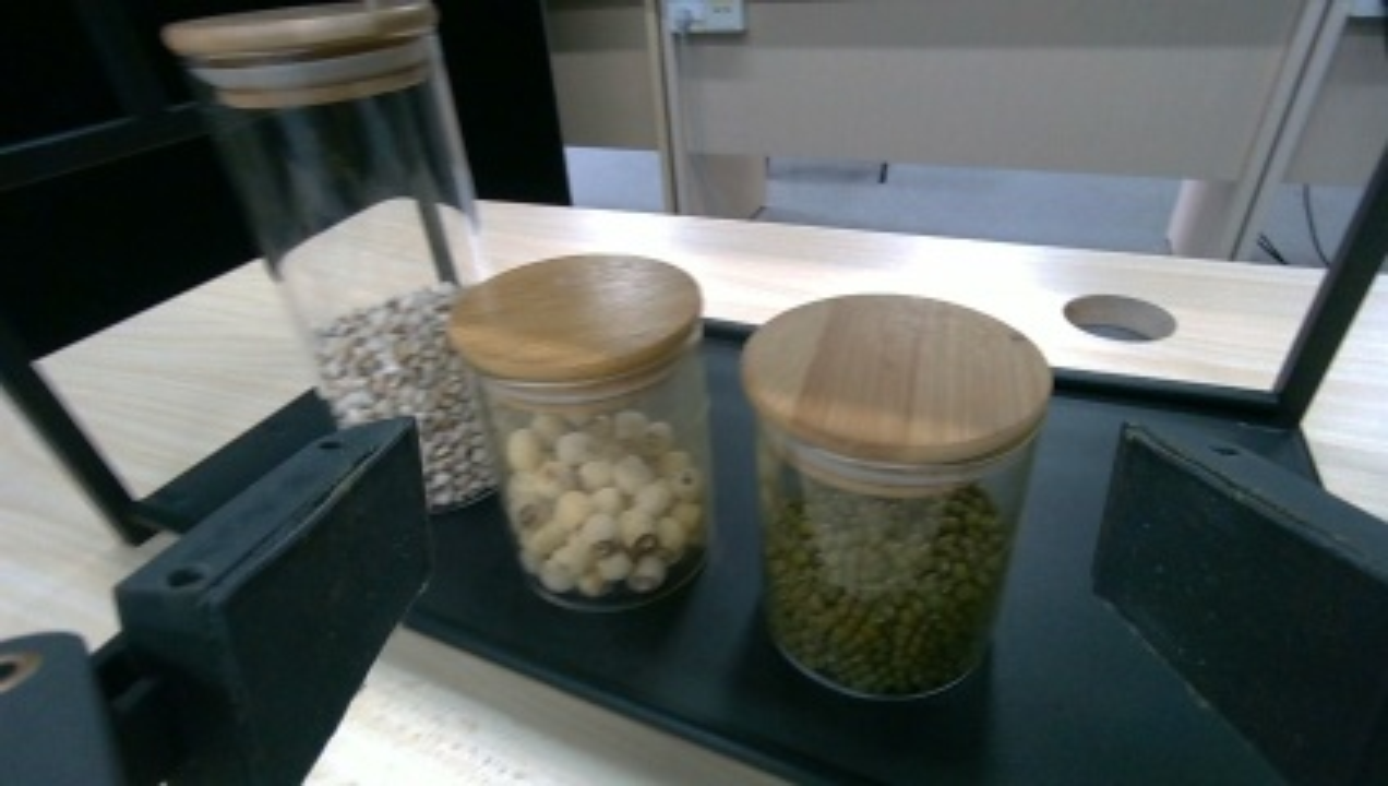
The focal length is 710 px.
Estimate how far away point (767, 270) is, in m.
0.484
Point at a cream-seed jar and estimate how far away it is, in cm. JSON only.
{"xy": [590, 433], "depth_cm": 19.6}
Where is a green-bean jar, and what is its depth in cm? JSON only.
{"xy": [898, 492], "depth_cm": 16.2}
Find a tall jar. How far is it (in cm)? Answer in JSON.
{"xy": [351, 247], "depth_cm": 22.2}
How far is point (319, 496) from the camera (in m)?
0.072
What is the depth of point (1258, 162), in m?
1.435
